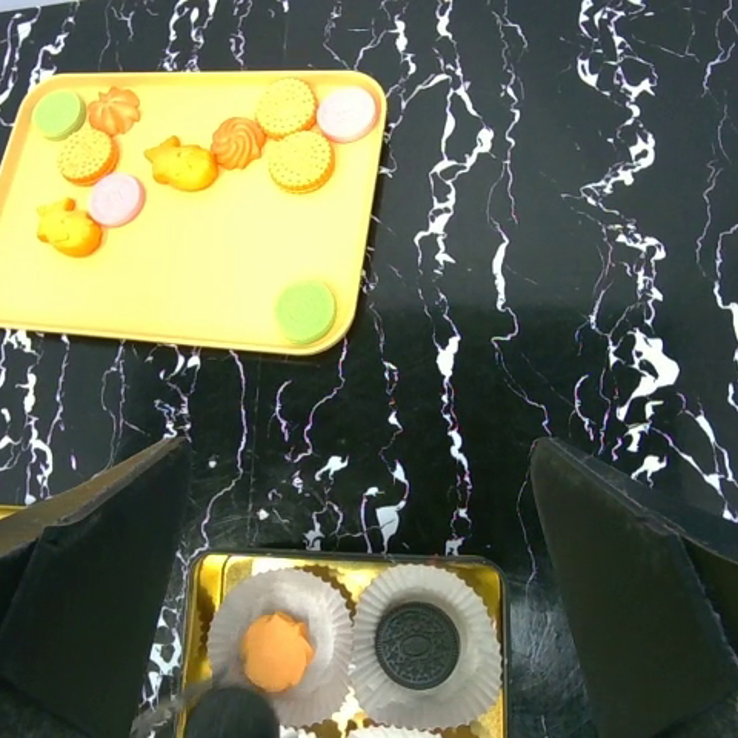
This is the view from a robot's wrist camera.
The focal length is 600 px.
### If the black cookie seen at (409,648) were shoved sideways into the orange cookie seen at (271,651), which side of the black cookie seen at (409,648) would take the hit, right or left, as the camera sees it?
Left

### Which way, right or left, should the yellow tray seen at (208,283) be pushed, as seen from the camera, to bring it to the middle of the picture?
Right

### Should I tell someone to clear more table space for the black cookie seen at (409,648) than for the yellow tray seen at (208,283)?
No

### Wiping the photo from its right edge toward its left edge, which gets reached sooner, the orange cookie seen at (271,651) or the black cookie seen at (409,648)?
The black cookie

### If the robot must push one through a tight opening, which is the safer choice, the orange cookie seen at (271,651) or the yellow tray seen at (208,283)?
The orange cookie

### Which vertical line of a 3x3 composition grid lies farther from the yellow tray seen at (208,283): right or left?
Right

